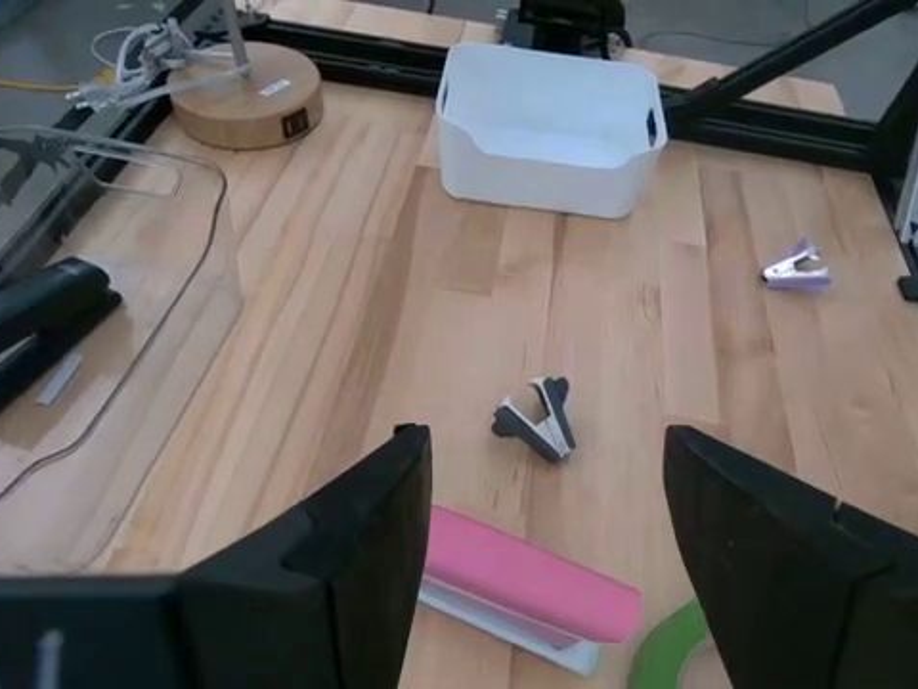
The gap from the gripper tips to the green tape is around 27.1 centimetres.
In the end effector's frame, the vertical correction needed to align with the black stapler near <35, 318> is 5.9 centimetres down.
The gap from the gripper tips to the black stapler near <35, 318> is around 41.8 centimetres.
